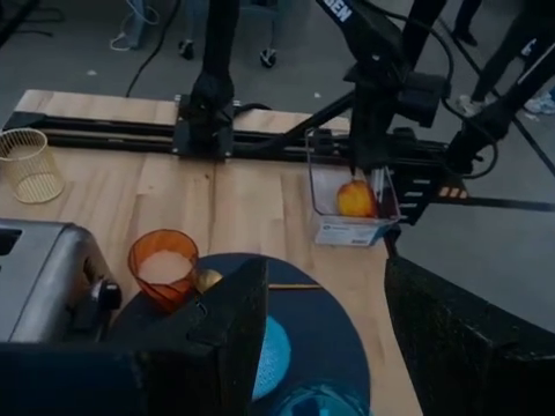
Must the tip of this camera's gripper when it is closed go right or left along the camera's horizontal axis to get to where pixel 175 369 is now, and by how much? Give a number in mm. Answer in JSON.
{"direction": "left", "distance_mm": 28}

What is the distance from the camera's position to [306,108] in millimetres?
2456

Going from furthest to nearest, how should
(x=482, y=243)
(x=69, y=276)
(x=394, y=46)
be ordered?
(x=482, y=243)
(x=394, y=46)
(x=69, y=276)

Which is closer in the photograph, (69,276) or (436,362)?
(436,362)

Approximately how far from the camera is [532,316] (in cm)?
162.1

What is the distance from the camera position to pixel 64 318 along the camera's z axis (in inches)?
15.44

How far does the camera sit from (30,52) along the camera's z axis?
240.6 cm

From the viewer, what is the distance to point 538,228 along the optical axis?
6.599 feet

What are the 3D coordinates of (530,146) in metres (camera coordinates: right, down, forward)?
(1.810, -0.445, 2.569)

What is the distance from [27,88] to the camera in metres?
2.170

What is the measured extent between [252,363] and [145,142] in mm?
781

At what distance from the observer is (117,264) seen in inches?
24.17

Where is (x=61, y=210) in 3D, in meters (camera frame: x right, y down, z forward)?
(-0.374, 0.005, 0.668)

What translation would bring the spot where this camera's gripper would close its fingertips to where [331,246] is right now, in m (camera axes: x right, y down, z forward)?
(0.085, 0.052, 0.590)

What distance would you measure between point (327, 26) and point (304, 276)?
3.269m

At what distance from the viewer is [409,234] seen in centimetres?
185.0

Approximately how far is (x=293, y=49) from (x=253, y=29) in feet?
1.300

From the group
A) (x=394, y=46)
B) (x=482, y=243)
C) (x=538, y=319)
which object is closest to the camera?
(x=394, y=46)

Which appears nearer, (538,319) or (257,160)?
(257,160)

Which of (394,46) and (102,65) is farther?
(102,65)

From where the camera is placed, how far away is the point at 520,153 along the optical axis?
2484 mm

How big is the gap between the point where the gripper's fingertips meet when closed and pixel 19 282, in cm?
38.6

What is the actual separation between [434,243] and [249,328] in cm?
192.7

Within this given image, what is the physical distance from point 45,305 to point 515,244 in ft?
7.011

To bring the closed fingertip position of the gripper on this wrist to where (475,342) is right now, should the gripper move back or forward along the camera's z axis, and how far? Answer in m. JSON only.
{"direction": "back", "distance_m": 0.047}

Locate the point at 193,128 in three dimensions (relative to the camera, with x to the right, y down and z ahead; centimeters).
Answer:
(-17.1, -16.3, 78.2)

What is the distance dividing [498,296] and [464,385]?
192.5cm
